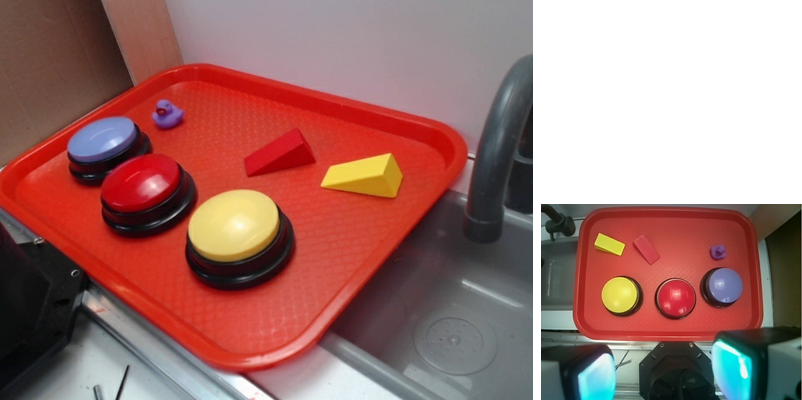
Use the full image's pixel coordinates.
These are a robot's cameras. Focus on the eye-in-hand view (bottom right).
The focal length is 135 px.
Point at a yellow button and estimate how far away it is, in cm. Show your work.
Location: (619, 294)
Opposite edges: (615, 277), (624, 312)
Size in pixels = sqrt((624 - 615)^2 + (312 - 277)^2) = 36 px
True size ≈ 7.0 cm
Depth = focal length * true size / size in pixels = 135 * 7.0 / 36 = 26.2 cm
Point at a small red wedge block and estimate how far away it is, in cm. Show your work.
Location: (646, 249)
Opposite edges: (637, 238), (654, 261)
Size in pixels = sqrt((654 - 637)^2 + (261 - 238)^2) = 29 px
True size ≈ 5.9 cm
Depth = focal length * true size / size in pixels = 135 * 5.9 / 29 = 27.5 cm
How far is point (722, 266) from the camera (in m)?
0.30
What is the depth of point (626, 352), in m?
0.29
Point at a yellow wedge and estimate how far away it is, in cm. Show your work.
Location: (609, 244)
Opposite edges: (595, 240), (622, 251)
Size in pixels = sqrt((622 - 595)^2 + (251 - 240)^2) = 29 px
True size ≈ 6.0 cm
Depth = focal length * true size / size in pixels = 135 * 6.0 / 29 = 27.9 cm
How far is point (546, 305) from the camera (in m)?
0.29
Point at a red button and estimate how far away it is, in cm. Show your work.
Location: (675, 297)
Opposite edges: (676, 278), (676, 318)
Size in pixels = 318 - 278 = 40 px
True size ≈ 8.0 cm
Depth = focal length * true size / size in pixels = 135 * 8.0 / 40 = 27.0 cm
